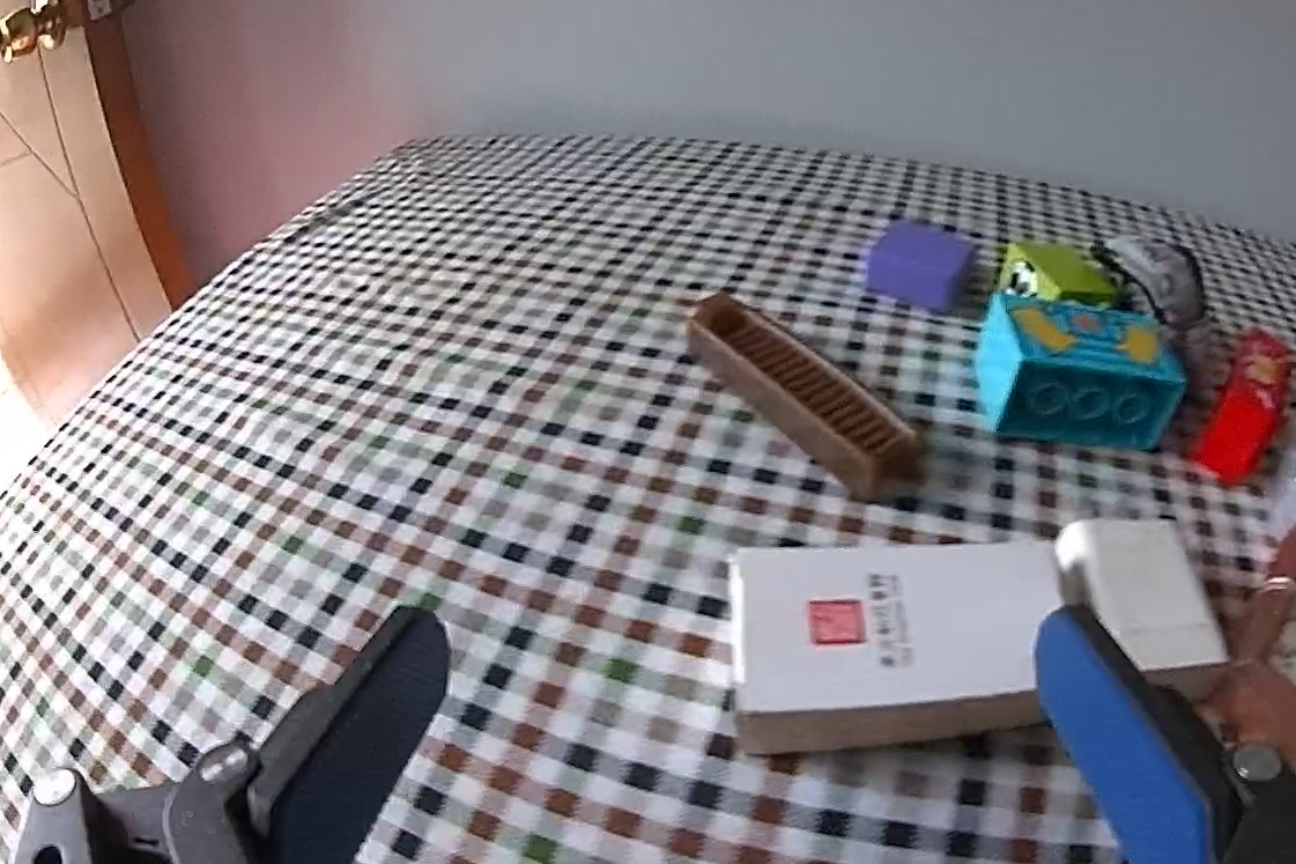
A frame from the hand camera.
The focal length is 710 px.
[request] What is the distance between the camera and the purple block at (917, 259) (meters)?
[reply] 0.268 m.
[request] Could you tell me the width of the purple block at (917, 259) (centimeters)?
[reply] 3.9 cm.
